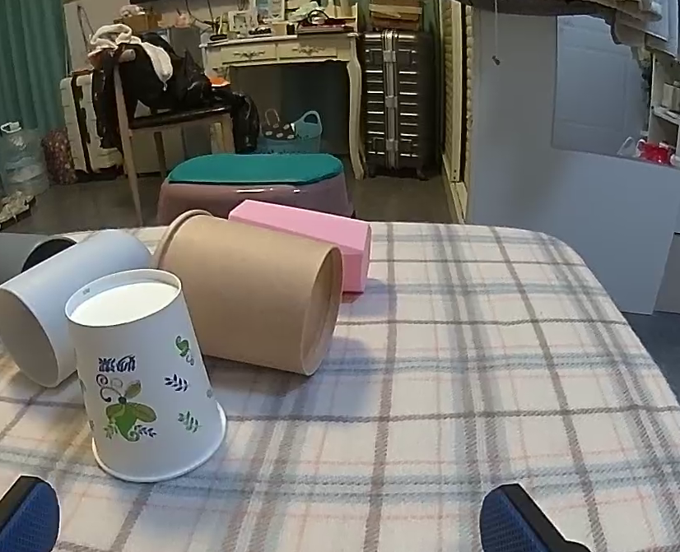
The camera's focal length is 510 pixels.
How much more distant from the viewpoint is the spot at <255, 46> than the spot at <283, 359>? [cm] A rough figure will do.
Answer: 198 cm.
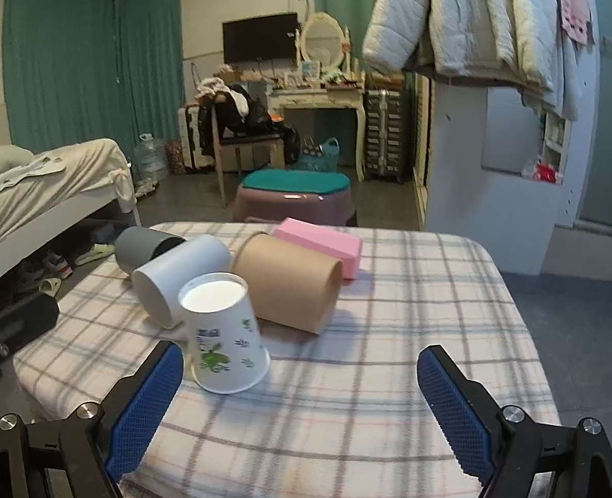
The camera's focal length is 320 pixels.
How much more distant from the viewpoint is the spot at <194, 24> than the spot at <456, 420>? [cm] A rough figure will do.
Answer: 241 cm.
